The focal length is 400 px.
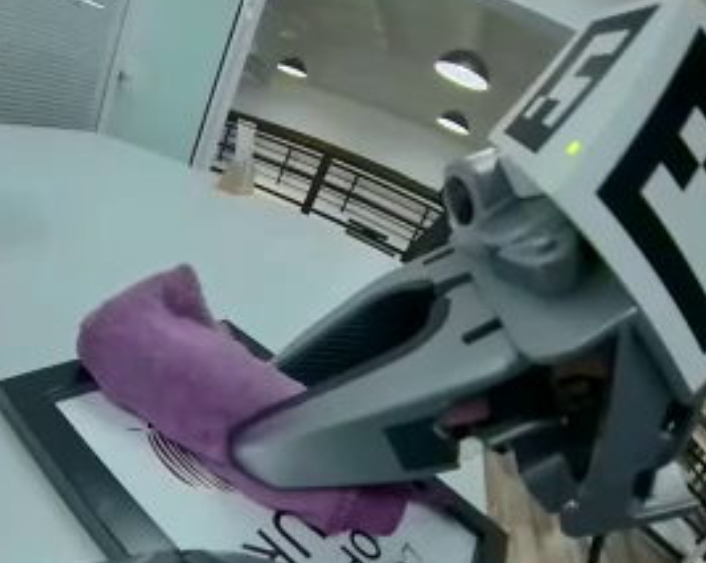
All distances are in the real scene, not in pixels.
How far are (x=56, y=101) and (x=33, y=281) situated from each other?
157.2cm

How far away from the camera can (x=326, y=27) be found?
13.471ft

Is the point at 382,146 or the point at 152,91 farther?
the point at 382,146

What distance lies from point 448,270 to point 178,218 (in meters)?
0.389

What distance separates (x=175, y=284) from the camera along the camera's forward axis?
0.156 meters

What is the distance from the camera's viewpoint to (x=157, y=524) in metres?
0.098

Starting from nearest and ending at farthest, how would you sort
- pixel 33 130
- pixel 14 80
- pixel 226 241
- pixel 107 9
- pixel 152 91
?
1. pixel 226 241
2. pixel 33 130
3. pixel 14 80
4. pixel 107 9
5. pixel 152 91

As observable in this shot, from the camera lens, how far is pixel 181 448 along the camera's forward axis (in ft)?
0.457

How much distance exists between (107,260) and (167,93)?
7.138 feet

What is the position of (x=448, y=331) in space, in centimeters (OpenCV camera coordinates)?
(2.9, 1.5, 12.8)

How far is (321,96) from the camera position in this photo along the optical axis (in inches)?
172.81

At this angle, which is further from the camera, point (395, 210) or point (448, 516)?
point (395, 210)

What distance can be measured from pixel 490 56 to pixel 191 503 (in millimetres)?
4710

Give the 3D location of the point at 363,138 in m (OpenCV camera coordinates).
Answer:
(0.166, -1.532, 4.493)

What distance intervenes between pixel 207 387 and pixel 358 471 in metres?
0.060

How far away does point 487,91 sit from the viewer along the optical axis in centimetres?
414.6

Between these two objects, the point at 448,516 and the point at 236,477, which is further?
the point at 448,516

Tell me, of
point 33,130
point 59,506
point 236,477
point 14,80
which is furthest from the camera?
point 14,80

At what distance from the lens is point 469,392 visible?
0.109 meters

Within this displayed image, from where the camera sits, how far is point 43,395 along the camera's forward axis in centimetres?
11.4

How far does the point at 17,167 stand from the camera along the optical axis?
0.400 metres

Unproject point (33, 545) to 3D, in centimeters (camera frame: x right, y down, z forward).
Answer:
(-8.7, 7.8, 7.3)

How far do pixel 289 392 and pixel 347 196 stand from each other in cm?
274.3
